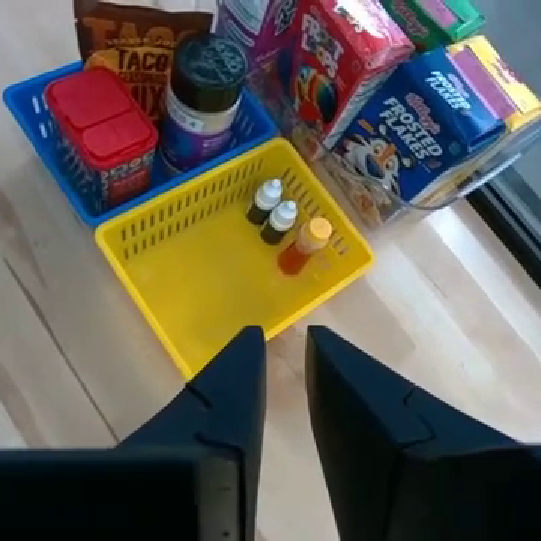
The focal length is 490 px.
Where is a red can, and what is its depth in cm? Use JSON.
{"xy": [108, 132], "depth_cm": 28.6}
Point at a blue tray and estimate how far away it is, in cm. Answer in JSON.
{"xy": [256, 129], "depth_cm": 35.6}
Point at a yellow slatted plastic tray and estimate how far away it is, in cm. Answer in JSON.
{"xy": [193, 260], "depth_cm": 35.7}
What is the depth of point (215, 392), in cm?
7.3
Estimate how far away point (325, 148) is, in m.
0.382
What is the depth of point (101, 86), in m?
0.297
